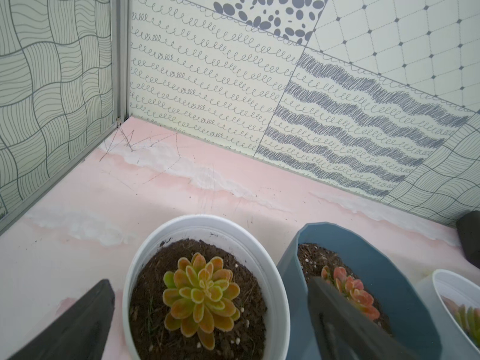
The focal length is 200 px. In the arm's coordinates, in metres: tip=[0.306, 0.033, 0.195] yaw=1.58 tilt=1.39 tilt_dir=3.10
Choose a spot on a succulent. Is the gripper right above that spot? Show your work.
Succulent: pixel (199, 293)
Where the gripper would land: (179, 349)
Gap right in the image ≈ 0.007 m
Gap up in the image ≈ 0.027 m
Image right, in the arm's axes = (cos(yaw), sin(yaw)) = (cos(1.58), sin(1.58)) = (-0.009, 1.000)
Image up, in the arm's axes = (-sin(yaw), cos(yaw)) = (-1.000, -0.009)
Move = gap right × image right + gap up × image up = 0.007 × (-0.009, 1.000) + 0.027 × (-1.000, -0.009) = (-0.027, 0.007) m
New position = tip + move = (0.306, 0.033) + (-0.027, 0.007) = (0.279, 0.040) m
Distance to move = √((-0.027)² + 0.007²) = 0.028 m
Lined up (within 0.02 m)? 0.028 ≥ 0.02, so no
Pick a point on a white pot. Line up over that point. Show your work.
White pot: pixel (211, 229)
Where the gripper would land: (179, 349)
Gap right in the image ≈ 0.021 m
Gap up in the image ≈ 0.096 m
Image right, in the arm's axes = (cos(yaw), sin(yaw)) = (cos(1.58), sin(1.58)) = (-0.009, 1.000)
Image up, in the arm's axes = (-sin(yaw), cos(yaw)) = (-1.000, -0.009)
Move = gap right × image right + gap up × image up = 0.021 × (-0.009, 1.000) + 0.096 × (-1.000, -0.009) = (-0.096, 0.020) m
New position = tip + move = (0.306, 0.033) + (-0.096, 0.020) = (0.210, 0.053) m
Distance to move = √((-0.096)² + 0.020²) = 0.098 m
Lined up already (within 0.02 m)? 0.098 ≥ 0.02, so no
